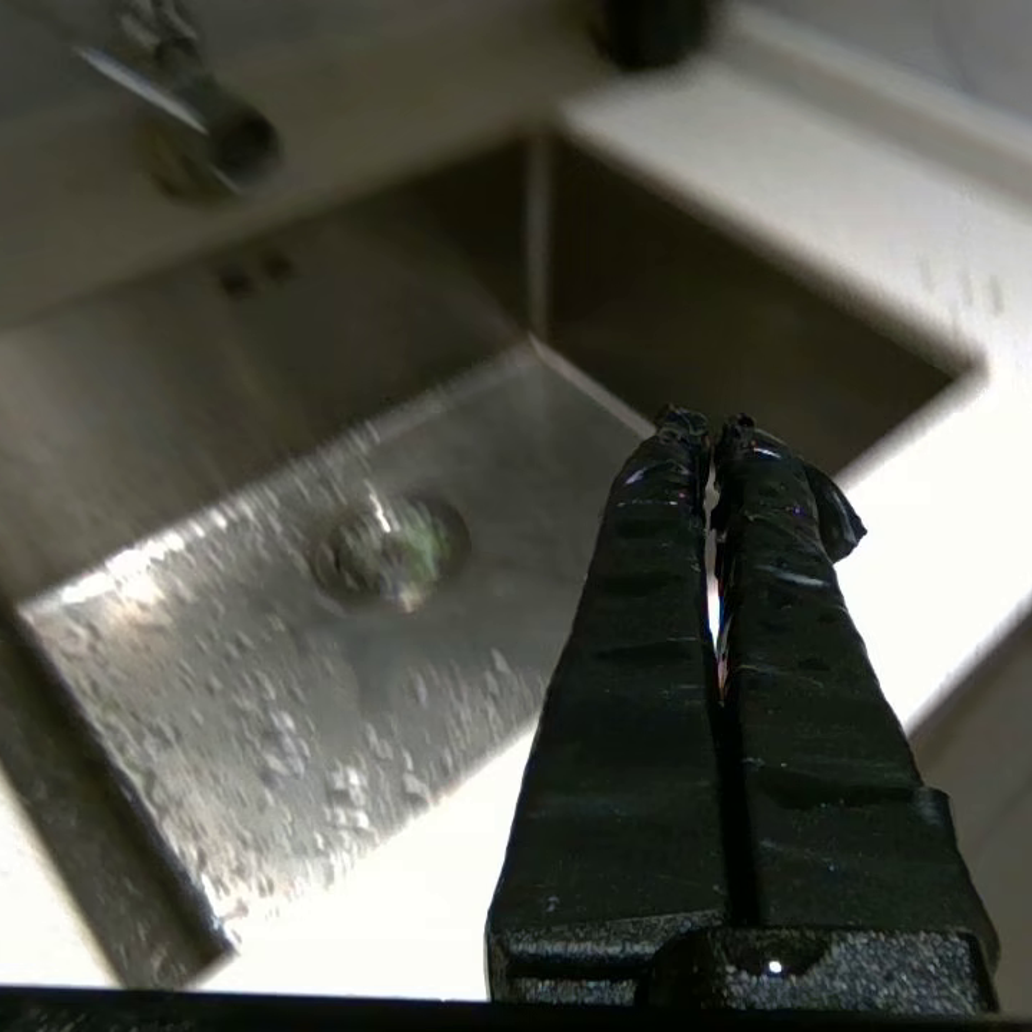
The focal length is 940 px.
How broad is the drain located at (396, 542)? (in m) Leave out the unit. Answer: 0.109
